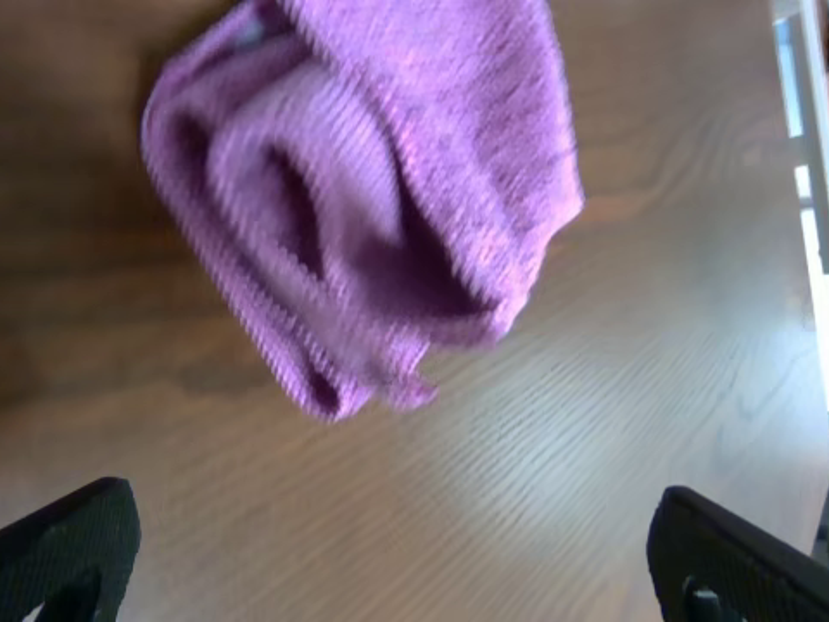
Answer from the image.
Q1. How far apart are the jaw tips and the purple cloth seen at (360, 154)? I need it in centimeters. Round it.
A1. 7 centimeters

